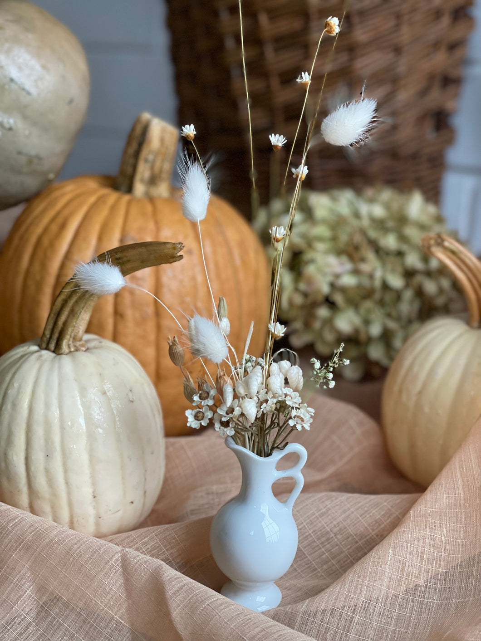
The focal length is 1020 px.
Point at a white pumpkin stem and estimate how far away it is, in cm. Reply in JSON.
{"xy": [85, 300], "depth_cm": 57.3}
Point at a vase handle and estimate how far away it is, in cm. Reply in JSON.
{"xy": [294, 472], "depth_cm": 53.1}
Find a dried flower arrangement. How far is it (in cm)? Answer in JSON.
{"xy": [246, 376], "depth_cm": 49.6}
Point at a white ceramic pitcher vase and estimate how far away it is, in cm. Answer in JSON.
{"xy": [257, 529], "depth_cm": 51.5}
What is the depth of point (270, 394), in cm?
49.5
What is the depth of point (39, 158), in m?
0.725
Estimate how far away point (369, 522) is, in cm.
58.5
